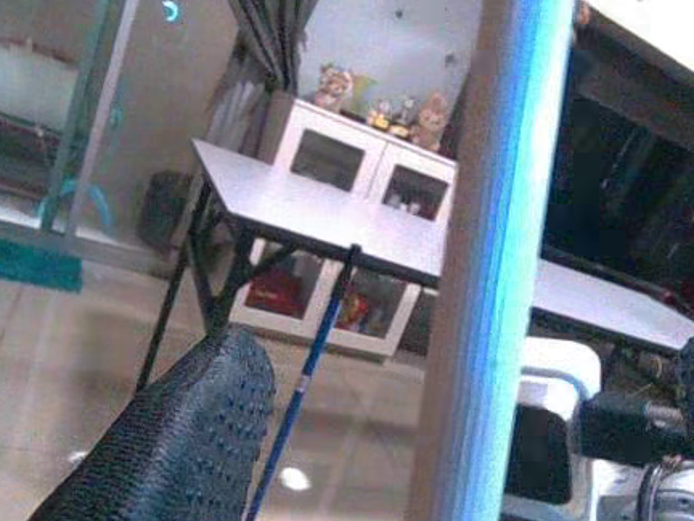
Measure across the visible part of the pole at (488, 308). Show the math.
Actual size ≈ 1.2 cm
Edge pixels: (438, 301), (529, 315)
Size in the image = √((529 - 438)² + (315 - 301)²) = 92 px
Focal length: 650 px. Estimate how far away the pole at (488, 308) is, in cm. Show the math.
Depth = focal length · actual size / size in the image = 650 · 1.2 / 92 = 8.5 cm
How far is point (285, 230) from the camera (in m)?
1.04
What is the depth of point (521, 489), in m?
0.22
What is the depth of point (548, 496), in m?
0.21
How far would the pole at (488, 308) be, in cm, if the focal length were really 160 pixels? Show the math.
Depth = focal length · actual size / size in the image = 160 · 1.2 / 92 = 2.1 cm
